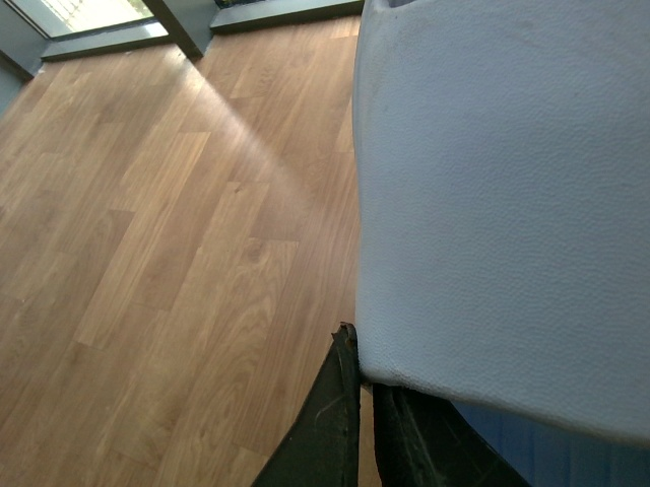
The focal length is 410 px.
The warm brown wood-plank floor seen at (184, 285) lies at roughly 77 cm from the camera.
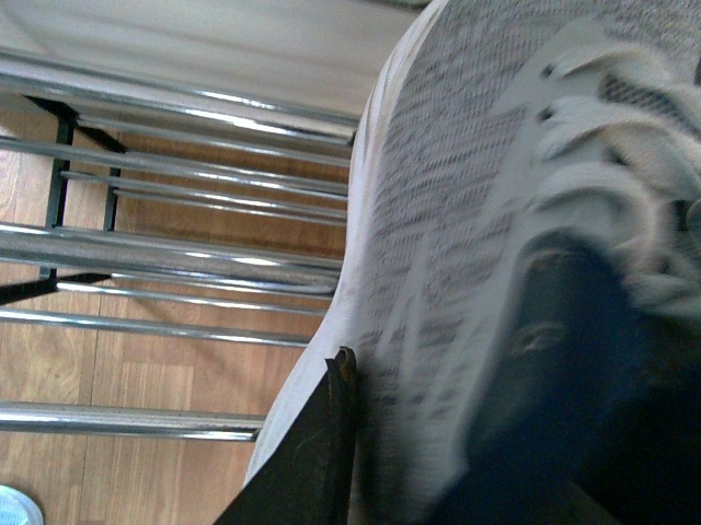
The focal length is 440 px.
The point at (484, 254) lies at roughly 8 cm from the camera.
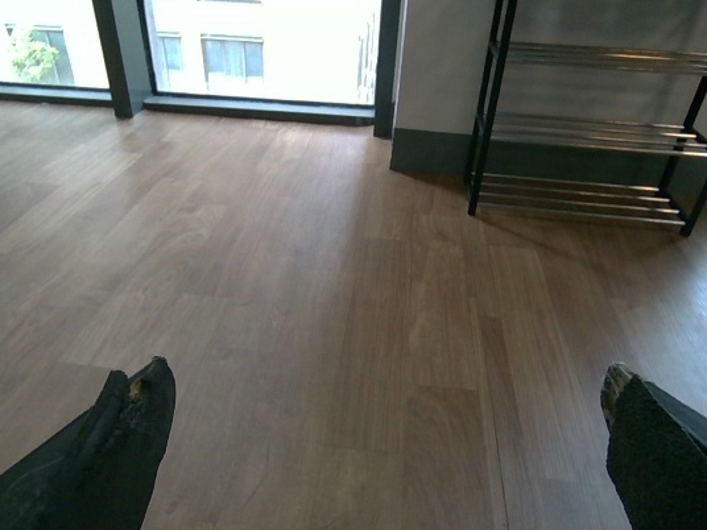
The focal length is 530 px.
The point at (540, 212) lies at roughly 119 cm from the camera.
